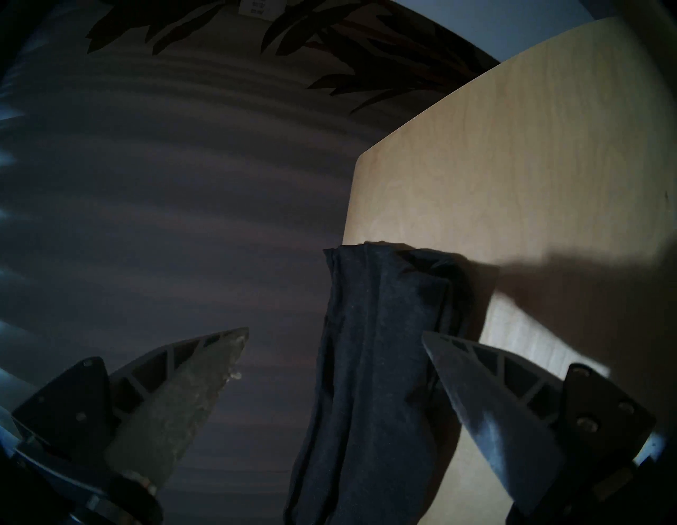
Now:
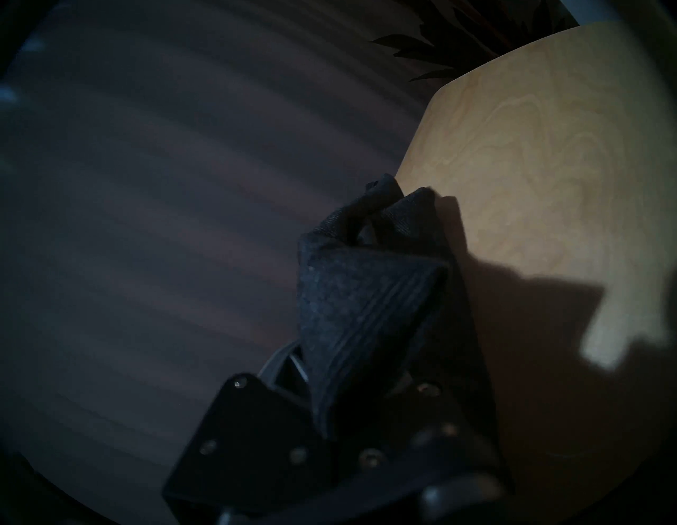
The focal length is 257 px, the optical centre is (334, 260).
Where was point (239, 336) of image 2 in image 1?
[266, 364]
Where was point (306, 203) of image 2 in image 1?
[293, 240]
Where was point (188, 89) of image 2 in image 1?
[169, 173]
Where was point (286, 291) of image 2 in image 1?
[296, 317]
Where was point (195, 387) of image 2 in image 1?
[240, 416]
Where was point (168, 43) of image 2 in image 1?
[139, 136]
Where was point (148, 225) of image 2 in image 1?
[169, 293]
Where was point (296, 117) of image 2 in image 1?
[266, 172]
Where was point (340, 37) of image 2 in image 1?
[283, 90]
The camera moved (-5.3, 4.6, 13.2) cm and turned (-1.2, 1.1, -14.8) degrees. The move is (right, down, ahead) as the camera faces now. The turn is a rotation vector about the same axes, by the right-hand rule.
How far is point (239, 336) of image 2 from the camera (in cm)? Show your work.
Same point in image 1: (266, 364)
Lens distortion: small
Corrected for the turn = (266, 364) rotated by (1.2, -1.1, 14.8) degrees = (238, 337)
Disparity in x = 238 − 239 = -1 px, too small to triangulate
Estimated depth ≈ 80.6 cm
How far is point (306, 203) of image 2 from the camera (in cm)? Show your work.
Same point in image 1: (293, 240)
Lens distortion: small
Corrected for the turn = (293, 240) rotated by (1.2, -1.1, 14.8) degrees = (295, 224)
Disparity in y = 224 − 203 = 21 px
Pixels from centre = 224 − 260 = -36 px
Depth = (focal length × move down − pixels from centre × move ahead) / disparity = (257 × 4.6 − (-36) × 13.2) / 21 = (1182.2 − (-475.2)) / 21 = 1657.4 / 21 = 78.9 cm
